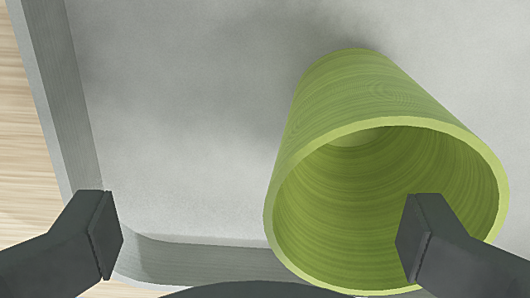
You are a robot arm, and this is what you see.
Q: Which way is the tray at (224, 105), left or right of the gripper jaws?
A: Should be left.
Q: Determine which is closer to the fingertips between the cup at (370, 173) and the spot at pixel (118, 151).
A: My pick is the cup at (370, 173).
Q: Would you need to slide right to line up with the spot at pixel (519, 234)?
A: yes
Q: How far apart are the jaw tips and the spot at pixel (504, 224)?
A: Around 7.1 inches, I'd say.
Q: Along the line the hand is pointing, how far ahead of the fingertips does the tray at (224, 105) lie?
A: Still 3.3 inches.
